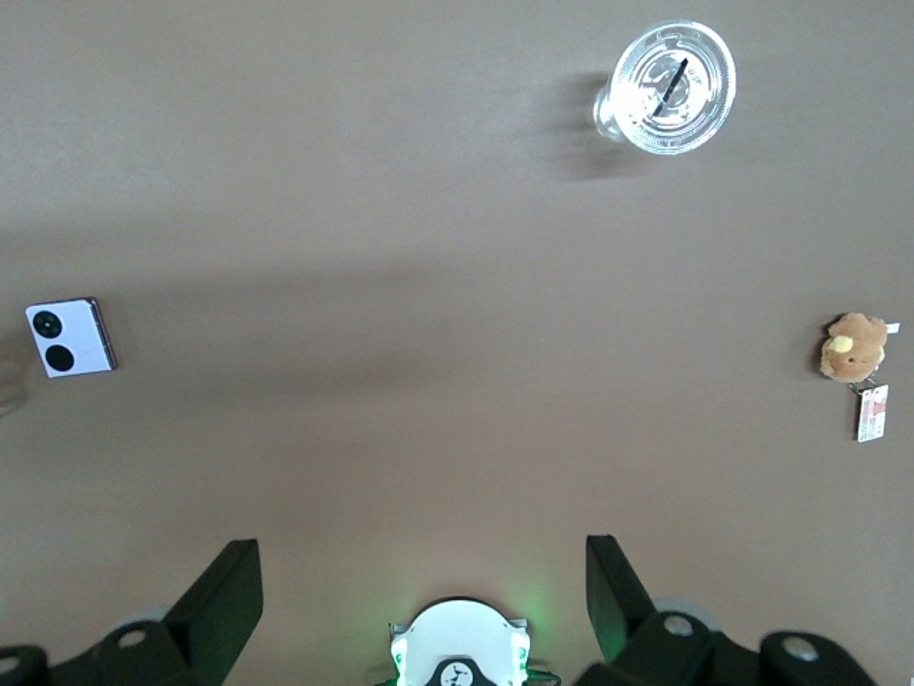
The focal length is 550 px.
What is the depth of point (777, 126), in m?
0.56
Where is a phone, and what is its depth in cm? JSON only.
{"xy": [69, 339], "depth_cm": 61.2}
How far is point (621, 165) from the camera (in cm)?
57.3
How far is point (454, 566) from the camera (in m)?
0.71
